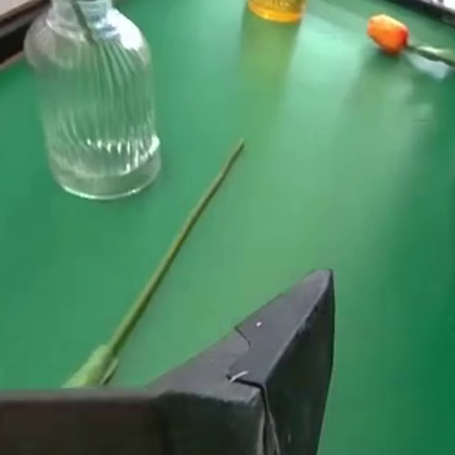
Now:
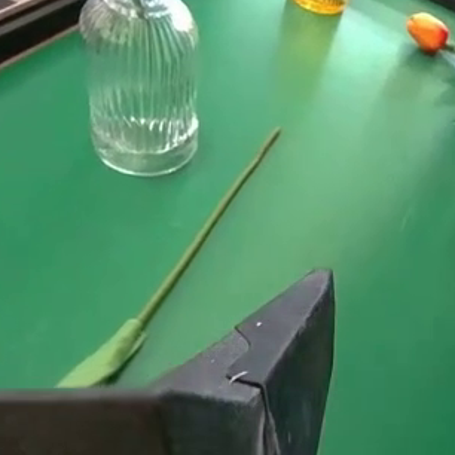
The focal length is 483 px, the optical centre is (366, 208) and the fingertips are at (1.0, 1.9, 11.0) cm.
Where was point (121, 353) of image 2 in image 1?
[94, 380]
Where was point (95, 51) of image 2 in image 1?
[44, 77]
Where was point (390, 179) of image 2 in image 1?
[359, 183]
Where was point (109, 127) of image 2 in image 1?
[66, 152]
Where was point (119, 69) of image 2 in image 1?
[70, 93]
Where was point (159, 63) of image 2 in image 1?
[111, 84]
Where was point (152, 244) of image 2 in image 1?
[119, 267]
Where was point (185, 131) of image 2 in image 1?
[145, 150]
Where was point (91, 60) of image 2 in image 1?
[40, 86]
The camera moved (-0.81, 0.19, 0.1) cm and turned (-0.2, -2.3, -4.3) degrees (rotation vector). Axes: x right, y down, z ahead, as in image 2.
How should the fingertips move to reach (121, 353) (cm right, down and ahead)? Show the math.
Same point in image 1: (94, 380)
Lens distortion: small, but there's too little parallax to triangulate reliably
Depth by eye ≈ 23.7 cm
Right of the camera = (x - centre x) * depth / focal length = (121 - 366) * 23.7 / 483 = -12.0 cm
Down from the camera = (y - centre y) * depth / focal length = (353 - 208) * 23.7 / 483 = 7.1 cm
From the fingertips = (right, down, depth) - fingertips = (-12.0, 7.1, 23.7) - (1.0, 1.9, 11.0) = (-13.0, 5.2, 12.7) cm
Would the fingertips close on that exact spot? no
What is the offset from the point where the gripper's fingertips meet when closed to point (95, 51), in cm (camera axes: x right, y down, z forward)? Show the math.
Same point in image 1: (44, 77)
Lens distortion: small
Corrected for the turn = (44, 77) rotated by (0.2, 2.3, 4.3) degrees = (81, 56)
Disparity in x = 81 - 95 = -14 px
Pixels from centre = 81 - 366 = -285 px
Depth = (focal length * move right - pixels from centre * move ahead) / disparity = (483 * (-0.81) - (-285) * 0.1) / (-14) = (-391.23 - (-28.5)) / (-14) = -362.73 / (-14) = 25.9 cm
Right of the camera ≈ -14.7 cm
Down from the camera ≈ -8.5 cm
From the fingertips = (right, down, depth) - fingertips = (-14.7, -8.5, 25.9) - (1.0, 1.9, 11.0) = (-15.7, -10.4, 14.9) cm
Would the fingertips close on that exact spot? no
